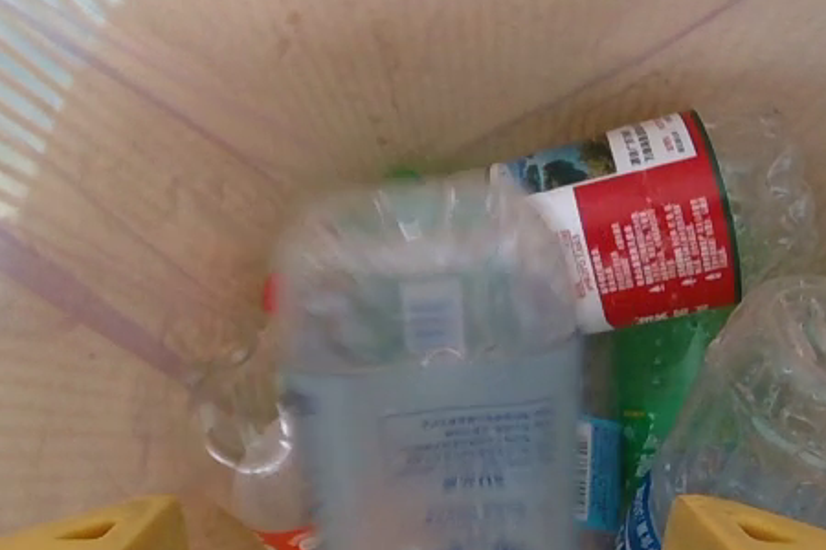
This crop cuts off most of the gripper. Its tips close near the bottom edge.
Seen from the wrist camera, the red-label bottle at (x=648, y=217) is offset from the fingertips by 63 mm to the right.
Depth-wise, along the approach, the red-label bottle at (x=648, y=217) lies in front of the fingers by 123 mm.
